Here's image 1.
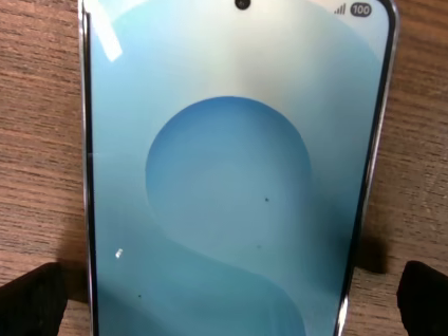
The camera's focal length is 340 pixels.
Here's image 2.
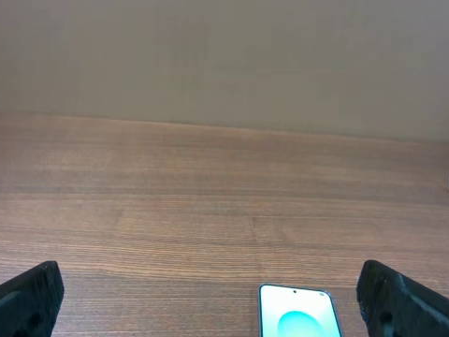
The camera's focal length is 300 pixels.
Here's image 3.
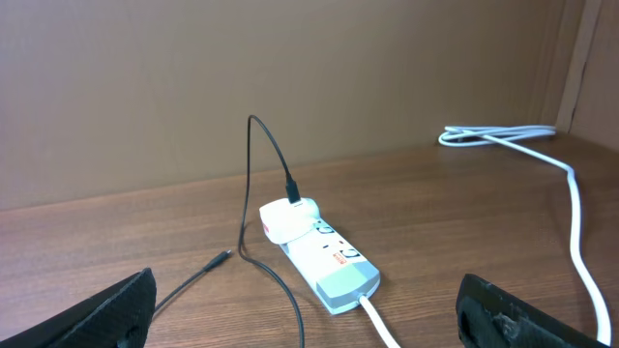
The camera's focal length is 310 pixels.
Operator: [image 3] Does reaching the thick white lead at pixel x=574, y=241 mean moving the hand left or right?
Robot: right
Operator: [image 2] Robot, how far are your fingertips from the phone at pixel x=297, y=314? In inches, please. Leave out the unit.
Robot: 8.3
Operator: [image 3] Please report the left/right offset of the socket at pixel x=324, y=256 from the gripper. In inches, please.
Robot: 0.7 right
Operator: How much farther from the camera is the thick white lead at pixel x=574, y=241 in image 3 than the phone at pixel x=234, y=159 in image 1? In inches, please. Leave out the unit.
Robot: 9.8
